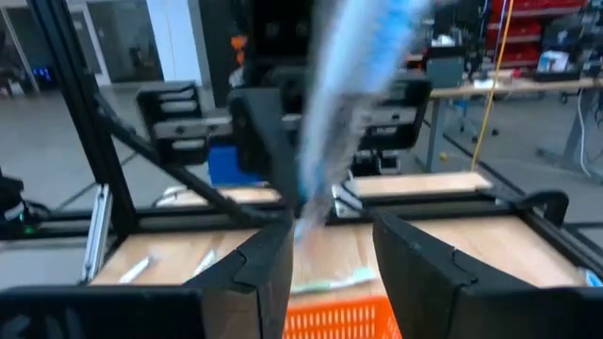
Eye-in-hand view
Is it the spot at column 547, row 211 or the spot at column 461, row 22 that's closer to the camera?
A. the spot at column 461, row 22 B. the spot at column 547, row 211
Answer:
B
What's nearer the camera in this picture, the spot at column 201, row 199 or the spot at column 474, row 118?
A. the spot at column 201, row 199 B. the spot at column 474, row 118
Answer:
A
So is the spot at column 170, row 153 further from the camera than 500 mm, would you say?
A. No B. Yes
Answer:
A
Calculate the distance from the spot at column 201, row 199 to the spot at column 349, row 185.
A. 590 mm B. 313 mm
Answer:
B
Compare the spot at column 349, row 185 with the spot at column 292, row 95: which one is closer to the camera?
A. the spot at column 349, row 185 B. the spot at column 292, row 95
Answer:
B
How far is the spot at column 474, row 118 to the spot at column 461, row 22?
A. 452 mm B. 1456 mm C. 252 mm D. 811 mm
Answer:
B
